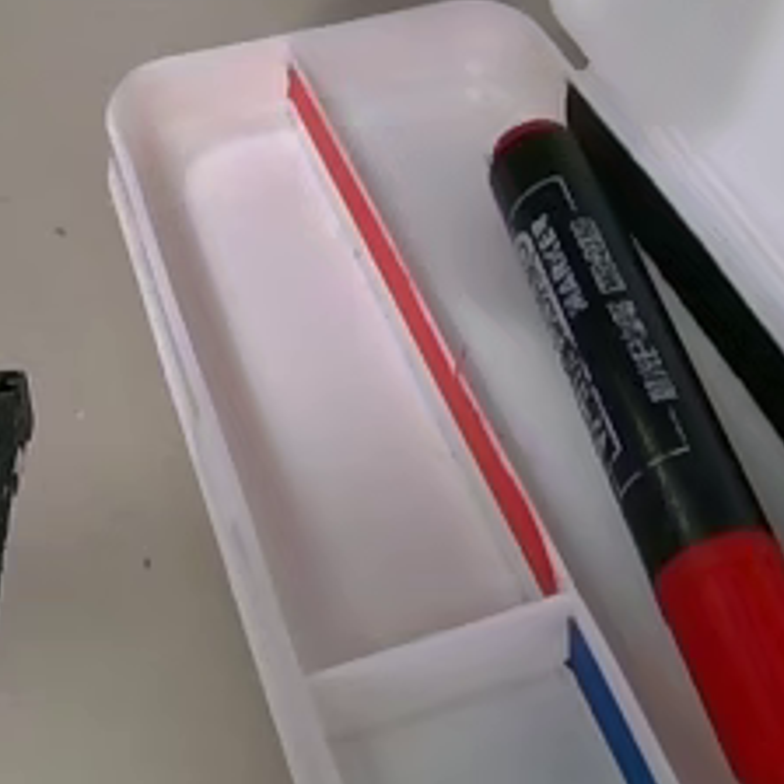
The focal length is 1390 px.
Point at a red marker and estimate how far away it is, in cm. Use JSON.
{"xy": [666, 456], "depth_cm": 19.1}
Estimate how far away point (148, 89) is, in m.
0.260
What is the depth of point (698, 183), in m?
0.232
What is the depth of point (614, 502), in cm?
20.6
